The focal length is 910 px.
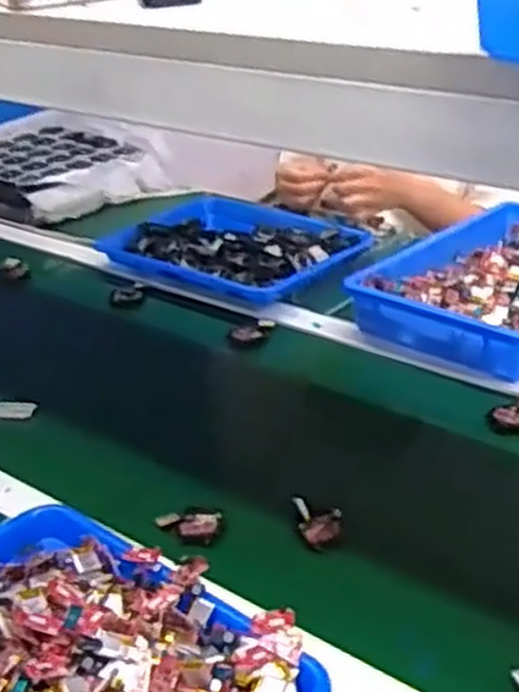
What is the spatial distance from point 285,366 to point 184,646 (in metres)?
0.52

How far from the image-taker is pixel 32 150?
1556 mm

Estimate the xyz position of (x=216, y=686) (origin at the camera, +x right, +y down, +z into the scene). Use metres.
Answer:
(-0.028, 0.221, 0.571)

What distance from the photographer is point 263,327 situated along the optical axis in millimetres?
1071

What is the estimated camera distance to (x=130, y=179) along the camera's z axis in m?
1.50

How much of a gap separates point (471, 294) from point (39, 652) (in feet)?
2.21

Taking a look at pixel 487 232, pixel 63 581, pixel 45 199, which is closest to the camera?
pixel 63 581

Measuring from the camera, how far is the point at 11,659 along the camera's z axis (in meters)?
0.56

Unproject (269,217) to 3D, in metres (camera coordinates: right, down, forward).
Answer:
(0.017, -0.192, 1.412)

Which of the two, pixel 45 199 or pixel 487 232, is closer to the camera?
pixel 487 232

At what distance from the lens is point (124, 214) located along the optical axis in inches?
60.39

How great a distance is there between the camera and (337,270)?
45.37 inches

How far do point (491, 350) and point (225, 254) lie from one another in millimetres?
410

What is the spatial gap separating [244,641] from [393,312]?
50.2 cm

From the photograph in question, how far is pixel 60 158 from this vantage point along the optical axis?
1514 millimetres

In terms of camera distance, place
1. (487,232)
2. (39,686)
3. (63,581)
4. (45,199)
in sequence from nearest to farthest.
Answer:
(39,686) → (63,581) → (487,232) → (45,199)

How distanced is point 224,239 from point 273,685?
2.546 ft

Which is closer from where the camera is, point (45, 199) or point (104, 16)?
point (104, 16)

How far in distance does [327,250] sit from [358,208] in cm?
13.6

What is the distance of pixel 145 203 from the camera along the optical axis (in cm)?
155.0

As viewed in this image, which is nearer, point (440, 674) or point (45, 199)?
point (440, 674)

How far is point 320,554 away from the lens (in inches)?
29.02

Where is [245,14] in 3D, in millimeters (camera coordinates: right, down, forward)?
(-8, -205, 597)
